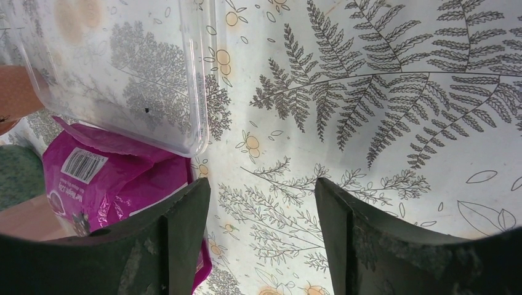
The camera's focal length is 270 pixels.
Would the gripper's fingertips be short of the purple snack bag located at x=113, y=175 after a 1 centimetre push forward?
A: Yes B: No
=> A
Tell me: which way should the gripper move sideways to line up with the floral cloth located at x=365, y=88, left or right?
A: left B: right
=> B
Versus the floral cloth located at x=365, y=88, is the purple snack bag located at x=113, y=175 further right or further left in the image?
A: left B: right
=> A
